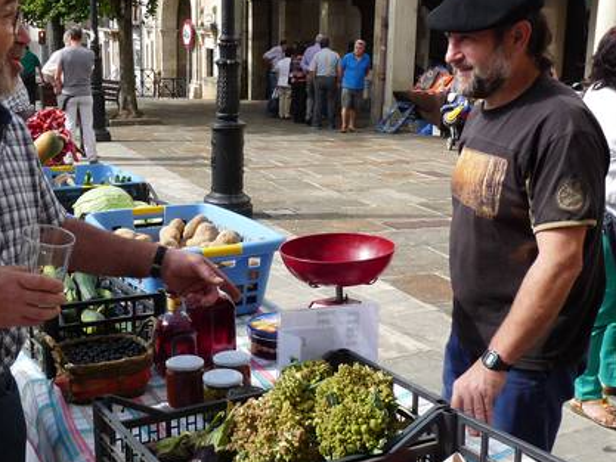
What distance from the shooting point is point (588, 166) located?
221cm

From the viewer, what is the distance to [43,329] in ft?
8.46

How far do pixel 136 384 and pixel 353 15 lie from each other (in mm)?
23073

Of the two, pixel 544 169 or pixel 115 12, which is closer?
pixel 544 169

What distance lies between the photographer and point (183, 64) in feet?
115

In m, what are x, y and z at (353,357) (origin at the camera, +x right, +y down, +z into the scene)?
(0.12, 0.34, 2.21)

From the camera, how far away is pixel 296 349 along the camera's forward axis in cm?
226

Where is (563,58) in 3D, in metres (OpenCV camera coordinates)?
(5.73, -3.90, 18.72)

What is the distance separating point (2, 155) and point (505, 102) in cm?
142

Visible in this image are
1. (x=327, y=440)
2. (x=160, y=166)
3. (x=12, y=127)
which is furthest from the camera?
(x=160, y=166)

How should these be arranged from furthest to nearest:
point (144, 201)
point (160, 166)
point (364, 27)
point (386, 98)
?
point (364, 27), point (386, 98), point (160, 166), point (144, 201)

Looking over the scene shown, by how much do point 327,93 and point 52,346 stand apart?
1586cm

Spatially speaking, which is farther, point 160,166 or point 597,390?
point 160,166

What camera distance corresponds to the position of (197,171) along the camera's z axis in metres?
12.4

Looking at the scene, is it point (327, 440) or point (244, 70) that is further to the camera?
point (244, 70)

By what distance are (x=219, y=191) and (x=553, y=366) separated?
6.70 meters

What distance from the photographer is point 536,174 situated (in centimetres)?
226

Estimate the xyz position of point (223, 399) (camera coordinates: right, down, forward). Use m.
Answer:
(-0.22, 0.43, 2.10)

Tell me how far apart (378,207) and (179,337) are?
734 cm

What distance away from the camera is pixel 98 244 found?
2340 mm

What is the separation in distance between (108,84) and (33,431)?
2147cm

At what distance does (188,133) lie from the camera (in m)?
17.4

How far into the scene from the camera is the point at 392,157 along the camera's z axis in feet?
45.7
